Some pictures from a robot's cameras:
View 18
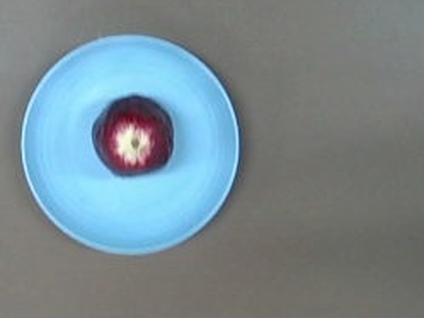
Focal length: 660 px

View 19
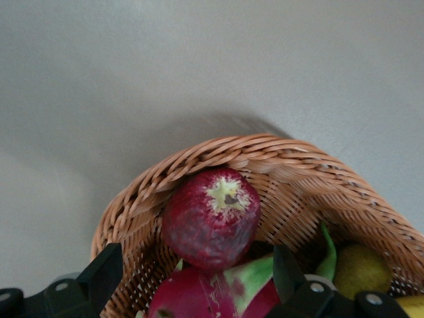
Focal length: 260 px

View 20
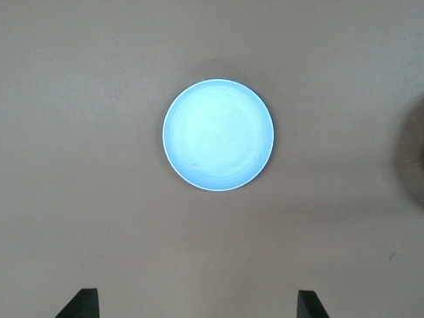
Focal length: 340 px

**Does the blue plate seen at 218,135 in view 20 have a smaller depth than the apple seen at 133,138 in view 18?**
Nope.

